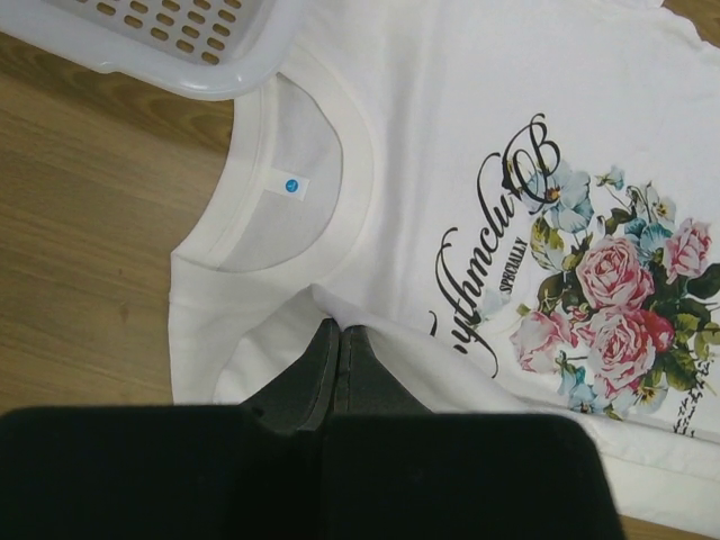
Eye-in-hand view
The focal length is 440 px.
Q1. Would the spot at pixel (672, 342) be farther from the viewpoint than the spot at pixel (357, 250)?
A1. yes

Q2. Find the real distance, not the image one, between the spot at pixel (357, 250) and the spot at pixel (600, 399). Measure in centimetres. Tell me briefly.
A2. approx 23.8 cm

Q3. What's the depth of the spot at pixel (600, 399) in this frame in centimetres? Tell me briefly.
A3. About 35.9 cm from the camera.

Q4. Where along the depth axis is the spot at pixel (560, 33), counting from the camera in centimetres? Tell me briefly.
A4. 32.7 cm, roughly.

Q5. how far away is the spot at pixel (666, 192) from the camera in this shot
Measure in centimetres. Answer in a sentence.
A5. That's 35.9 cm.

